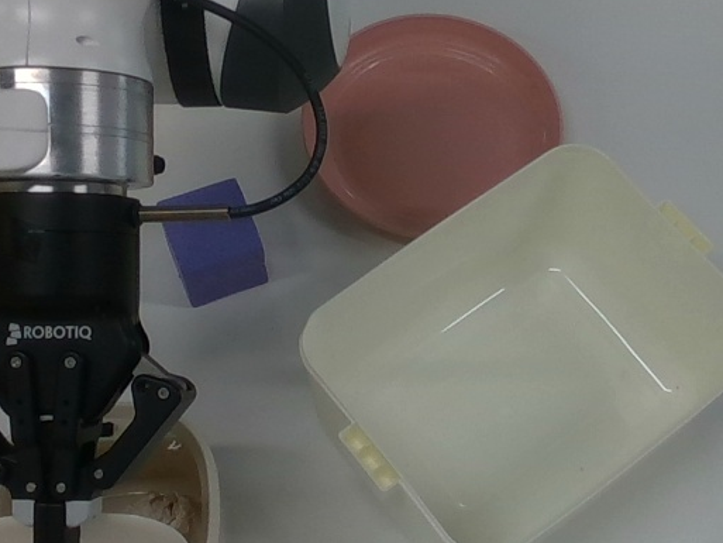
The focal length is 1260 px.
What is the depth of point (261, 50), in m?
0.630
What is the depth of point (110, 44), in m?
0.555
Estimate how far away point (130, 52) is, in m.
0.563
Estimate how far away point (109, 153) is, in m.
0.552
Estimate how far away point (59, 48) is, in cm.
54.3
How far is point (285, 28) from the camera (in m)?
0.623
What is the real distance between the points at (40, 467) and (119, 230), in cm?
11.3
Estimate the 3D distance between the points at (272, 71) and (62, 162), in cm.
13.9
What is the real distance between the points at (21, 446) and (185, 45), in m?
0.214
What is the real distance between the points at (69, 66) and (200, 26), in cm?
10.2
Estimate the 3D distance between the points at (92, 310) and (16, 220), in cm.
5.3
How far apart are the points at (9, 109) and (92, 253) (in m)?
0.071
